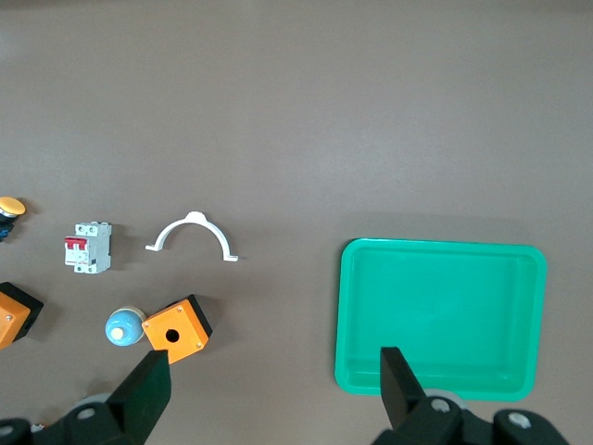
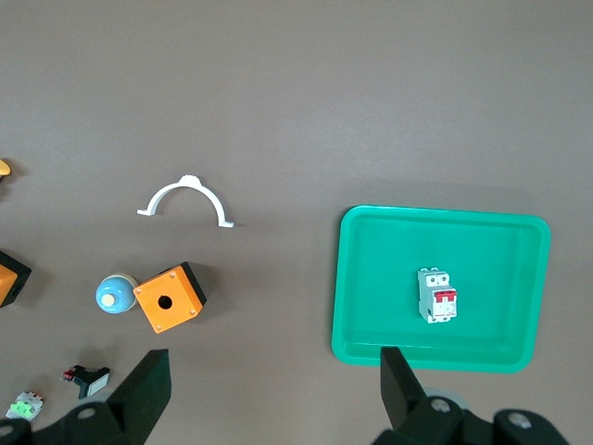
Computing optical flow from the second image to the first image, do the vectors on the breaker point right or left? left
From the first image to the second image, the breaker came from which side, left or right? left
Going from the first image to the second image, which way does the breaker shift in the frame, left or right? right
